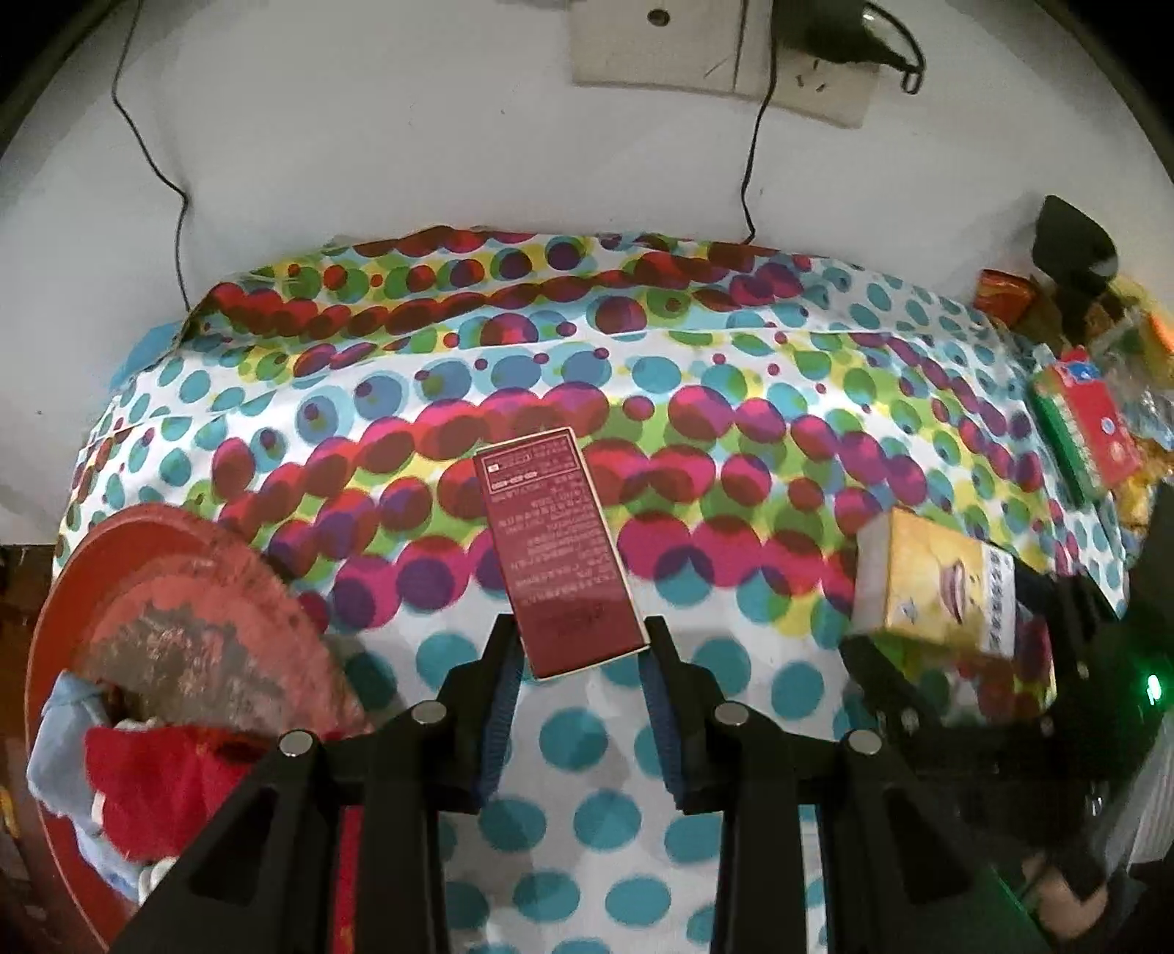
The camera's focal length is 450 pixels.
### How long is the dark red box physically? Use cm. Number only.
6

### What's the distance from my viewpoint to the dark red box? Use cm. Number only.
11

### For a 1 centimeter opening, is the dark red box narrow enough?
no

